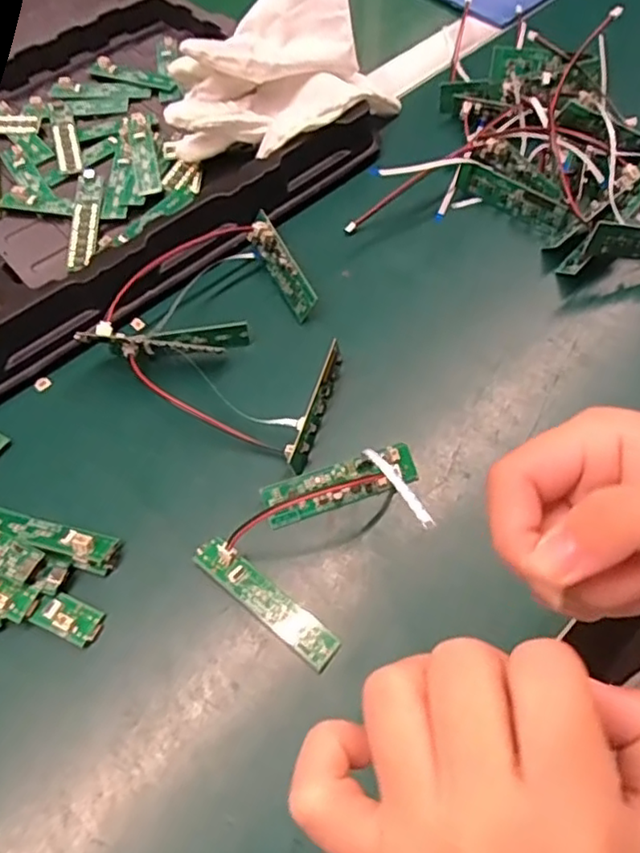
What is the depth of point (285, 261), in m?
0.414
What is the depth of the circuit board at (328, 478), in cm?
34.5
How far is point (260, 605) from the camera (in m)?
0.310
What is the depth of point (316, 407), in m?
0.358
